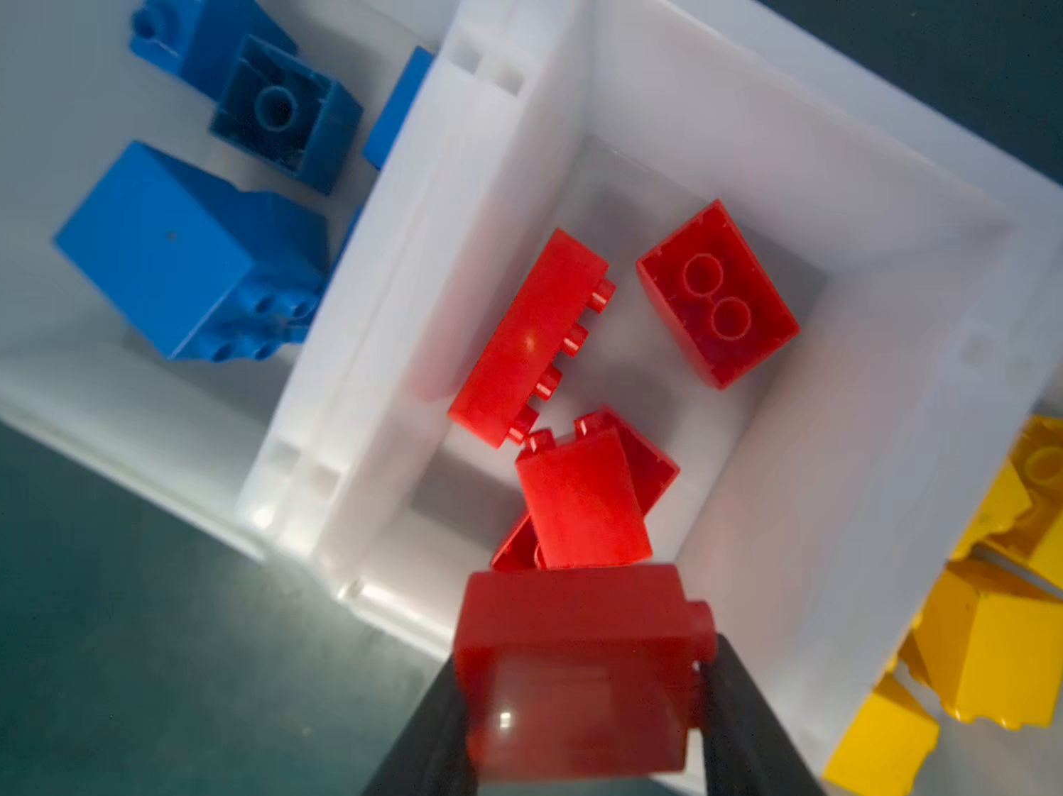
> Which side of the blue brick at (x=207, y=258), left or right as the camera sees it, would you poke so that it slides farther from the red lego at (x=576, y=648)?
Right
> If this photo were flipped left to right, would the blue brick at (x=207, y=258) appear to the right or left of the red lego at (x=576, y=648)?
Right
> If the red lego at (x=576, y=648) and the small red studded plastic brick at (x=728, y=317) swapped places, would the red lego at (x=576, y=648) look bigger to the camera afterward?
No
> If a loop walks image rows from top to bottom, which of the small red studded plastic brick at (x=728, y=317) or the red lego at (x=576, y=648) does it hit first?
The small red studded plastic brick
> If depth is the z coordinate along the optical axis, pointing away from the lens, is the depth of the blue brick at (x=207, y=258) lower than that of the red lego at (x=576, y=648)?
No
